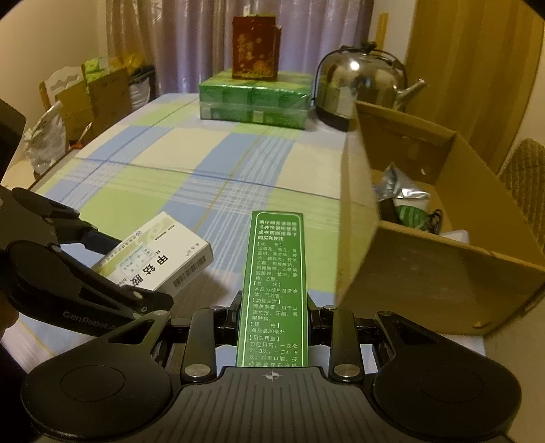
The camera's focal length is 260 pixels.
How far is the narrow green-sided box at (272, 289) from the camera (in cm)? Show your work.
Real span ≈ 2.6 cm
Edges: (243, 289), (306, 289)
Span in pixels = 306 - 243 = 63 px
Depth = focal length × real span / span in pixels = 260 × 2.6 / 63 = 10.7 cm
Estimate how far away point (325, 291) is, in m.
0.261
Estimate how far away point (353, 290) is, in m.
0.200
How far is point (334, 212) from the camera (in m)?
0.356
